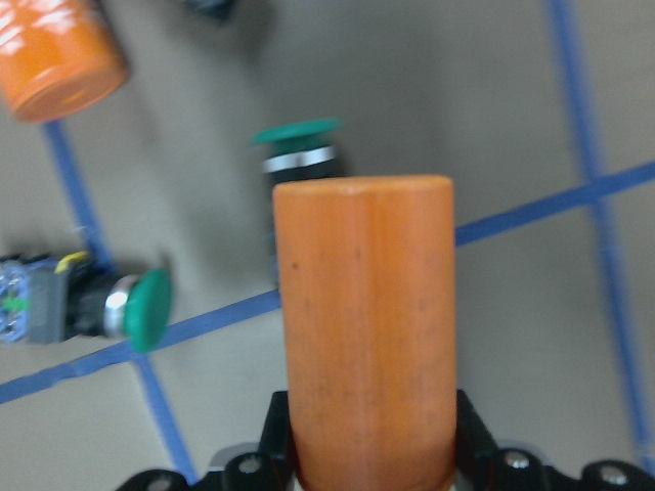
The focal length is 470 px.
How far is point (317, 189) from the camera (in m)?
0.105
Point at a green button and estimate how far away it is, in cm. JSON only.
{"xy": [150, 296], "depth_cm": 20.2}
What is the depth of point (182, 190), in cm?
21.3
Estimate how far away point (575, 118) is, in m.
0.213
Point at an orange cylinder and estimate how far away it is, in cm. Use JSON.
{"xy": [366, 242], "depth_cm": 10.4}
